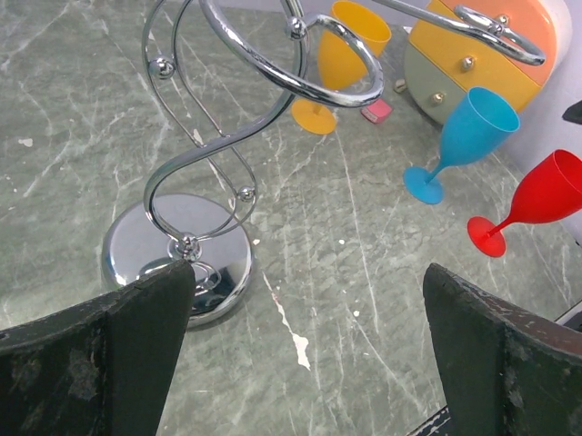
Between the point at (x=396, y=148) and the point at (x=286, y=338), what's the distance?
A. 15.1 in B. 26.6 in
A. 15.1 in
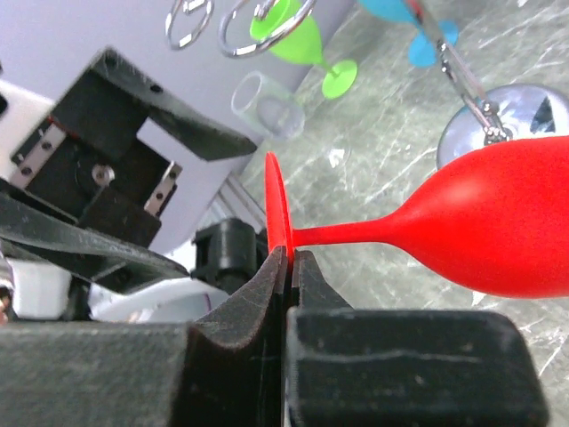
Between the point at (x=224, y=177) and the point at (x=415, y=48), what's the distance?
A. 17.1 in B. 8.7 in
A. 17.1 in
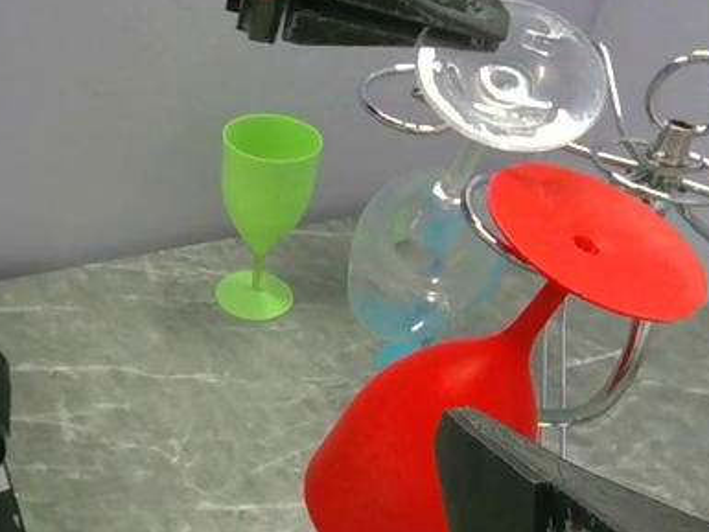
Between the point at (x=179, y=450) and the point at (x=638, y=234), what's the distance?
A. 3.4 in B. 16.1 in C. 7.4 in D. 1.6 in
B. 16.1 in
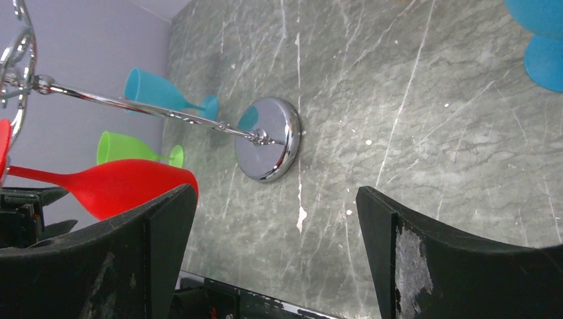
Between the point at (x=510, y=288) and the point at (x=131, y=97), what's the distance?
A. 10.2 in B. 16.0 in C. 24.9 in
C. 24.9 in
